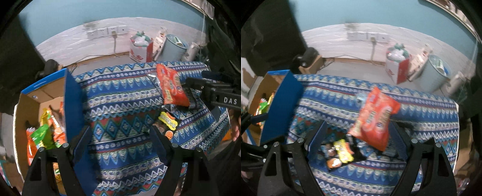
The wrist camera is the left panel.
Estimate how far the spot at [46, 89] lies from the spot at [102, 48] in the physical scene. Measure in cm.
About 69.8 cm, straight-line.
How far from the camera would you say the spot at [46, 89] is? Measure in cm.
22.8 cm.
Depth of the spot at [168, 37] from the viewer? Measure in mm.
Approximately 605 mm.
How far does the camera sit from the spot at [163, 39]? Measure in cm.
About 61.8 cm.
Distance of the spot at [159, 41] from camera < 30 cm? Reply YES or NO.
NO
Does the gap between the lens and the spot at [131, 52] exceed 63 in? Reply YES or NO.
NO
